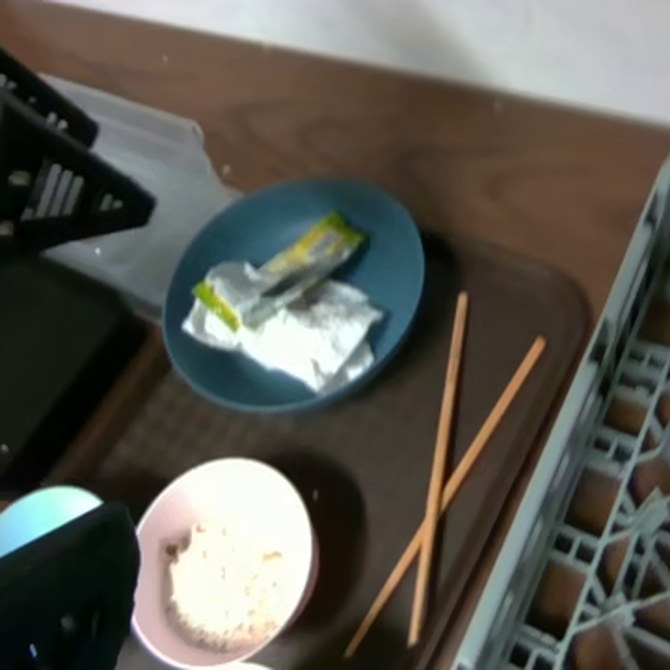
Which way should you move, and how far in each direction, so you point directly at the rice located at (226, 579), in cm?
left by 12.8; down by 23.2
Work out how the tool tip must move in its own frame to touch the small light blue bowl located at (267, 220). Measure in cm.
left by 13.3; down by 5.2; forward by 42.0
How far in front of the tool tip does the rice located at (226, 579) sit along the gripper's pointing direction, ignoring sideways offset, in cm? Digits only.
21.1
